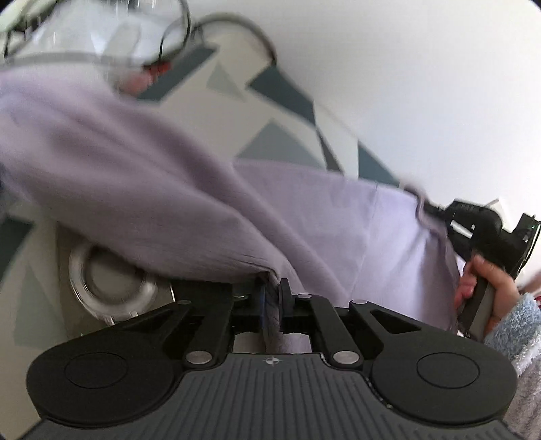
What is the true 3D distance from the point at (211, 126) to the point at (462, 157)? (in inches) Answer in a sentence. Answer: The point at (462, 157) lies at a distance from the point at (211, 126) of about 15.8in.
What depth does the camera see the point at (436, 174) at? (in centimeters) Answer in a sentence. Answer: The point at (436, 174) is at a depth of 37.8cm.
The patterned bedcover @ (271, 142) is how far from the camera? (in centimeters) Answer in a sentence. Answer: Looking through the camera, the patterned bedcover @ (271, 142) is about 25.8cm away.
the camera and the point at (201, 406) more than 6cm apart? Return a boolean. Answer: false
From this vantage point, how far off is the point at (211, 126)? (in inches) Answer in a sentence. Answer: The point at (211, 126) appears at a camera distance of 9.0in.
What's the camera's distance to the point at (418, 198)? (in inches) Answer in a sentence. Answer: The estimated depth of the point at (418, 198) from the camera is 12.7in.
